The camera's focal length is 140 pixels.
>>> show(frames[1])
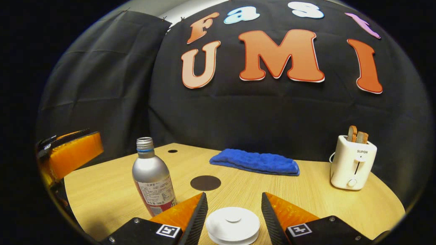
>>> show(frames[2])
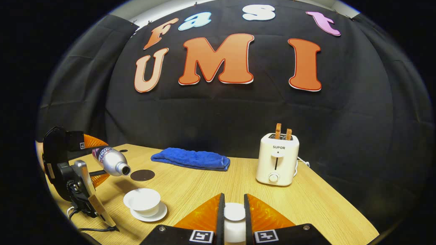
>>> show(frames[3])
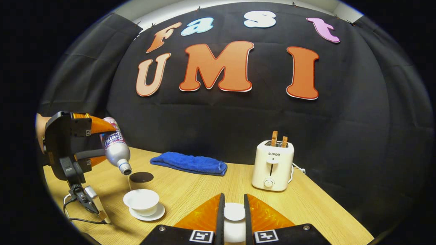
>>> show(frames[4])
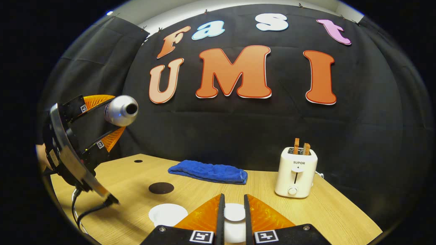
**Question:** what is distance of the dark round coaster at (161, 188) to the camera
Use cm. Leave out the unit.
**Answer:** 43.7

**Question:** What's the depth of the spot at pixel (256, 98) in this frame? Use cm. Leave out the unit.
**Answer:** 59.6

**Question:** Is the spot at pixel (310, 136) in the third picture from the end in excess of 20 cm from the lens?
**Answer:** Yes.

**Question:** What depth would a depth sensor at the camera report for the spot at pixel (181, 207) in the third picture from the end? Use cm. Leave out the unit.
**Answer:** 27.2

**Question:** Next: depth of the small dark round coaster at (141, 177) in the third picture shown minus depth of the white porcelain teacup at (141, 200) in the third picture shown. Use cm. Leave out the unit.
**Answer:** 23.2

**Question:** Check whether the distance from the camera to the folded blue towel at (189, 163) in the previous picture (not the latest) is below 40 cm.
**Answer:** No.

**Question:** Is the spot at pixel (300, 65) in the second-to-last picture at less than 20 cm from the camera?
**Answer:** No.

